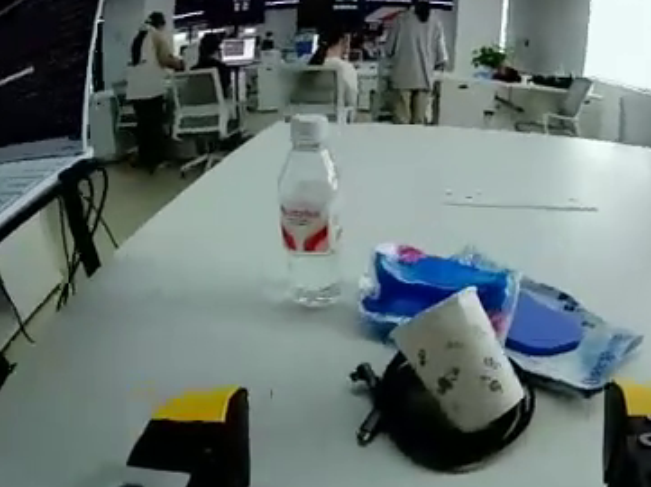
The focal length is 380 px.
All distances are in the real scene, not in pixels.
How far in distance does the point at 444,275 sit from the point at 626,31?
14.182 ft

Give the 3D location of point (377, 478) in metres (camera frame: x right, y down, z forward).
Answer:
(0.024, 0.151, 0.209)

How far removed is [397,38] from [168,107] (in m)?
1.911

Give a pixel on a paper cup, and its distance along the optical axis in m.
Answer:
(455, 361), 0.207 m

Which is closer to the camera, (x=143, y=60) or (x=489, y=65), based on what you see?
(x=143, y=60)

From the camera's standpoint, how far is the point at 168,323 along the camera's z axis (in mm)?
357

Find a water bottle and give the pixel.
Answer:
[311, 213]

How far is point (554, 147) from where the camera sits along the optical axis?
0.880 metres

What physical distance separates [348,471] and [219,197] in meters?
0.509

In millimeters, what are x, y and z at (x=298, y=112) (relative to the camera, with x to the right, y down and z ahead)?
(-216, -889, 2530)

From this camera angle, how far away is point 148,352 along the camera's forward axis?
0.321m

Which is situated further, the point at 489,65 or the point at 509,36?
the point at 509,36

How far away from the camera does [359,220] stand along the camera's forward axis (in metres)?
0.529

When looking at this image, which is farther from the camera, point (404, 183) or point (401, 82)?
point (401, 82)

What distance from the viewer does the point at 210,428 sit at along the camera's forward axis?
88 mm

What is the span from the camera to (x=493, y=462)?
0.204 metres

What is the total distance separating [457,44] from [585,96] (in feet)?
10.802

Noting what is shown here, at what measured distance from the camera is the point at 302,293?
1.197 ft

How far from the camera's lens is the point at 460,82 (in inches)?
114.89
